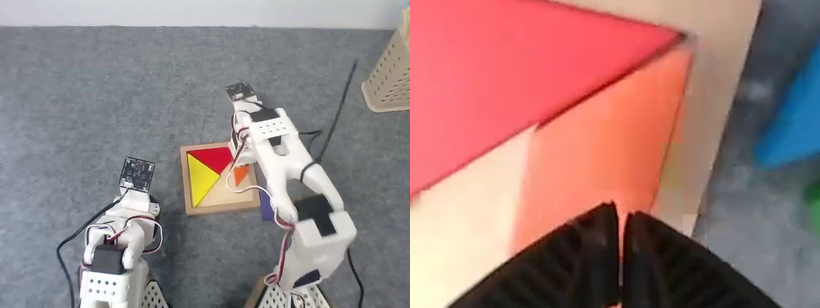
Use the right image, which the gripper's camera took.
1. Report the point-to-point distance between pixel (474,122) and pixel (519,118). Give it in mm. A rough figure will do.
8 millimetres.
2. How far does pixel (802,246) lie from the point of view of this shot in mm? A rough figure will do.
142 millimetres.
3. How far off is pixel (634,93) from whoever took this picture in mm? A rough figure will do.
124 millimetres.
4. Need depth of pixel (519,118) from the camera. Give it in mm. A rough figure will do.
126 millimetres.
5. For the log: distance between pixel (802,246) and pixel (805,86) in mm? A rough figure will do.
38 millimetres.
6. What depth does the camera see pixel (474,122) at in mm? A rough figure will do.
127 millimetres.
